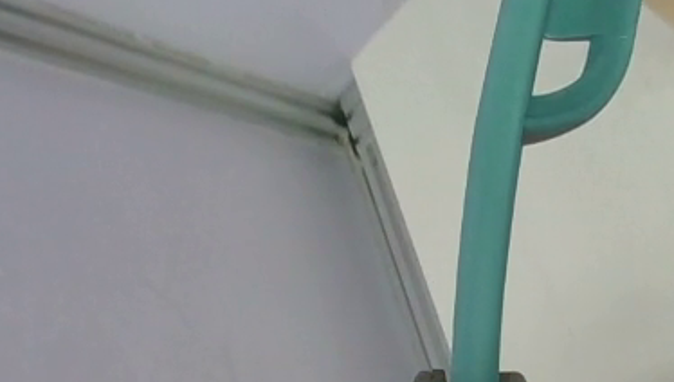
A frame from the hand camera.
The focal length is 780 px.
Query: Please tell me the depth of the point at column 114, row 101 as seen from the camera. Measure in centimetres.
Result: ~68.1 centimetres
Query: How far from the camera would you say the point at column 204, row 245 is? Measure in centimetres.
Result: ~64.4 centimetres
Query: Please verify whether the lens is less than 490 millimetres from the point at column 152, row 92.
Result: nope
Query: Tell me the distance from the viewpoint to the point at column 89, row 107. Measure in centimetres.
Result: ~66.2 centimetres
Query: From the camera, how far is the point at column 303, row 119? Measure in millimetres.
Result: ~794 millimetres
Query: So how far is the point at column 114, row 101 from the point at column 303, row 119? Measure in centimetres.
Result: ~18.3 centimetres
